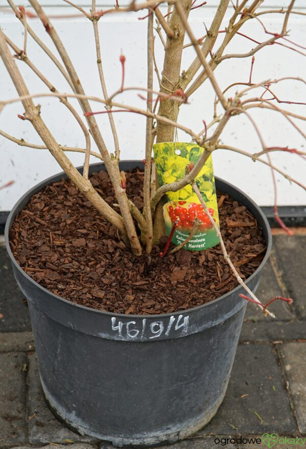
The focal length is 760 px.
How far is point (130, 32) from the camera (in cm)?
107.6
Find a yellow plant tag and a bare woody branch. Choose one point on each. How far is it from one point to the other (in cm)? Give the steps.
Yellow plant tag: at (185, 196), depth ~ 84.0 cm
Bare woody branch: at (149, 138), depth ~ 79.8 cm
Offset in the image plane ~ 7.1 cm
Depth offset = 84.0 - 79.8 = 4.2 cm
Distance = sqrt(offset in the image plane**2 + depth offset**2) = sqrt(7.1**2 + 4.2**2) = 8.2 cm
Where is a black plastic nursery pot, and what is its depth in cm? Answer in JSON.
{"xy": [135, 354], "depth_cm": 79.8}
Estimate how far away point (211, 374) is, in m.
0.86
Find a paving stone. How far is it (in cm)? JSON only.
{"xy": [259, 398], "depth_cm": 97.2}
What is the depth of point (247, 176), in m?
1.21
